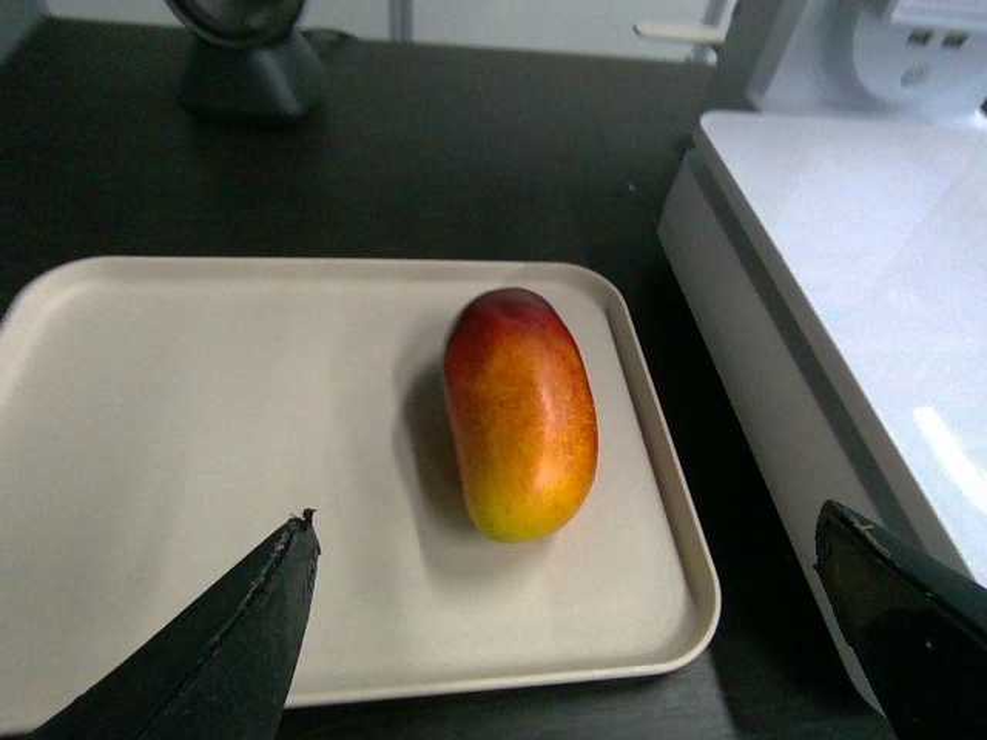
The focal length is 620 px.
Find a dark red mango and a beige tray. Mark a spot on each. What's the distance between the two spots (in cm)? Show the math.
Dark red mango: at (522, 415), depth: about 22.5 cm
Beige tray: at (185, 415), depth: about 27.6 cm
Offset across the image: about 14.9 cm
Depth offset = 27.6 - 22.5 = 5.1 cm
Total distance = sqrt(offset across the image^2 + depth offset^2) = sqrt(14.9^2 + 5.1^2) = 15.7 cm
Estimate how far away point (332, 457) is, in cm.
26.8
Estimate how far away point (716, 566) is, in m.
0.255
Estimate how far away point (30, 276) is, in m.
0.320
